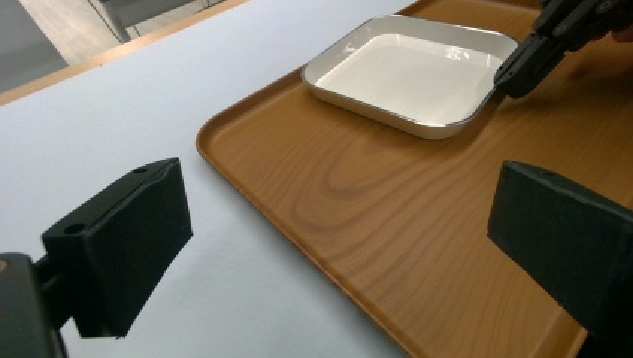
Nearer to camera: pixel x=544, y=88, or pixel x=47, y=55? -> Pixel x=544, y=88.
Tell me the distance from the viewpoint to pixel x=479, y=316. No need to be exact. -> 6 inches.
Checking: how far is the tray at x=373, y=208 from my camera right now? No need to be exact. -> 8 inches.
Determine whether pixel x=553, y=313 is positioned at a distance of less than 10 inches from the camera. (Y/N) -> Y.
